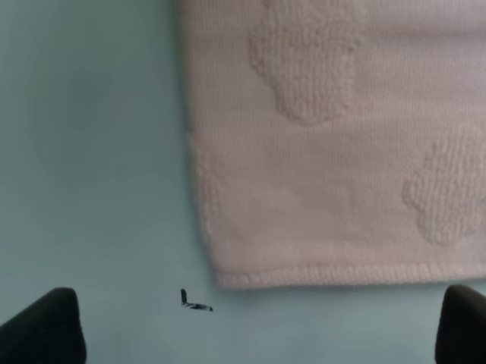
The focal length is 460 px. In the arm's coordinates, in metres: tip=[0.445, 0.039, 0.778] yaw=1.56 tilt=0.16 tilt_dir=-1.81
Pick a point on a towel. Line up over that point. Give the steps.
Towel: at (342, 152)
Going straight down, the gripper lands at: (264, 241)
Offset right in the image ≈ 0.023 m
Offset up in the image ≈ 0.029 m
Image right, in the arm's axes = (cos(yaw), sin(yaw)) = (cos(1.56), sin(1.56)) = (0.011, 1.000)
Image up, in the arm's axes = (-sin(yaw), cos(yaw)) = (-1.000, 0.011)
Move = offset right · image right + offset up · image up = 0.023 · (0.011, 1.000) + 0.029 · (-1.000, 0.011) = (-0.029, 0.023) m
Target = tip + move = (0.445, 0.039) + (-0.029, 0.023) = (0.416, 0.062) m
Length of the move = √((-0.029)² + 0.023²) = 0.037 m
Already lined up (within 0.02 m)? 0.037 ≥ 0.02, so no
